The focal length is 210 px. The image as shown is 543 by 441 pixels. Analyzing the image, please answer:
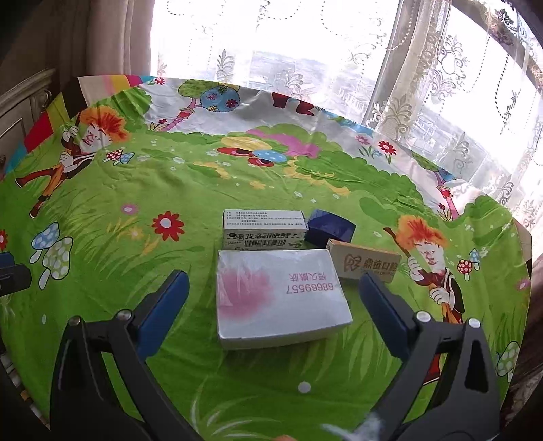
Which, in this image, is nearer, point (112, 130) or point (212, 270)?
point (212, 270)

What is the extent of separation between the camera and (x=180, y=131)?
1.152ft

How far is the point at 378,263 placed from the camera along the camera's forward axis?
0.17m

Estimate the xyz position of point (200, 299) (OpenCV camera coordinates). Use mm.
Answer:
(-59, 69, 147)

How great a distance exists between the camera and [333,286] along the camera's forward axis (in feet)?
0.45

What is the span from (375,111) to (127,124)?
0.56 metres

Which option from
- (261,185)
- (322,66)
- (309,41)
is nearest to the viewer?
(261,185)

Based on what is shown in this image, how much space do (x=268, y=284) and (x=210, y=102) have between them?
44.2 cm

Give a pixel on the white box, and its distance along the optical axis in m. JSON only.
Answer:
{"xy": [280, 299], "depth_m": 0.125}

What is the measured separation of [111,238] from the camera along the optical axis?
159mm

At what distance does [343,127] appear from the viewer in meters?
0.41

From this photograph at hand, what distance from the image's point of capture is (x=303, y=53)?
381mm

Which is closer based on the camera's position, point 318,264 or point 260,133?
point 318,264

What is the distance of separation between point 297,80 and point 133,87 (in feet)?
1.27

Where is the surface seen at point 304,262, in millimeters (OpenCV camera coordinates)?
(22, 38, 150)

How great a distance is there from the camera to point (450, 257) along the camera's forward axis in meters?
0.24

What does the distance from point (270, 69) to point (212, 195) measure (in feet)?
1.22

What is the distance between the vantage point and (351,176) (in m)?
0.33
